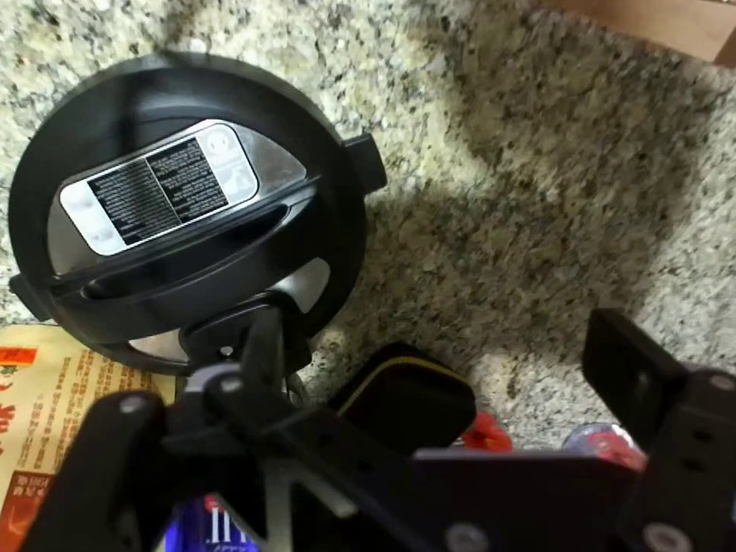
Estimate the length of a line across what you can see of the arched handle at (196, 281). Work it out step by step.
Real size ≈ 17.3 cm
Opposite edges: (69, 330), (336, 228)
Apparent size = sqrt((336 - 69)^2 + (330 - 228)^2) = 286 px
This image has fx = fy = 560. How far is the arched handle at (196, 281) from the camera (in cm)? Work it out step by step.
Distance = focal length * real size / apparent size = 560 * 17.3 / 286 = 33.9 cm
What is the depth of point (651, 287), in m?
0.481
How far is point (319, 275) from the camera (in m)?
0.365
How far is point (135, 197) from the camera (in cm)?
31.3
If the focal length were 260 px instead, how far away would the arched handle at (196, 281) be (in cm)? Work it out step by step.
Distance = focal length * real size / apparent size = 260 * 17.3 / 286 = 15.7 cm
